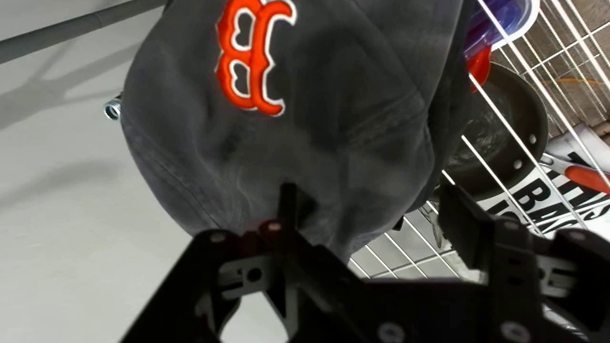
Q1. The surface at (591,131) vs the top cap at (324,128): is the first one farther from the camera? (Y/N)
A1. Y

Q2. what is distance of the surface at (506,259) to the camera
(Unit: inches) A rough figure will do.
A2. 4

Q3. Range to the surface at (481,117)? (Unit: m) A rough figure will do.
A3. 0.57

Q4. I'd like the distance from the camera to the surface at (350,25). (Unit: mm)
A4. 149

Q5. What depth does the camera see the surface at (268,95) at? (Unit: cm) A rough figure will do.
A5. 16

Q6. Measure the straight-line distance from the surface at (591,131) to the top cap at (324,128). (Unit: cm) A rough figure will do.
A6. 53

